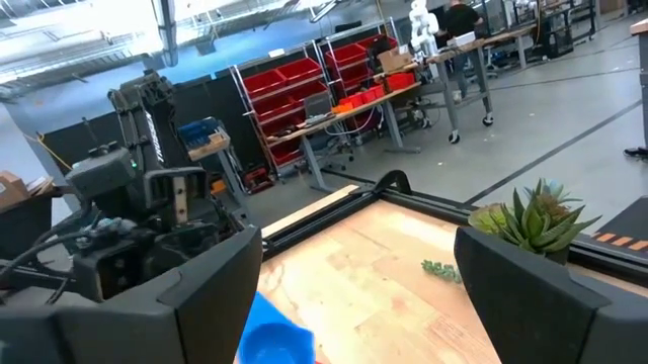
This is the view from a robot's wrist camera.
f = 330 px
<question>Turn this picture through a half turn: is the trailing sprig seen at (443, 271) then on the left or right of it?</question>
<answer>Left</answer>
<question>If the robot kept only the right half of the image, would the plant seen at (539, 225) still be visible?</question>
<answer>Yes</answer>
<question>To centre the trailing sprig seen at (443, 271) in the frame, would a left or right pan of the camera help?</question>
<answer>Right</answer>
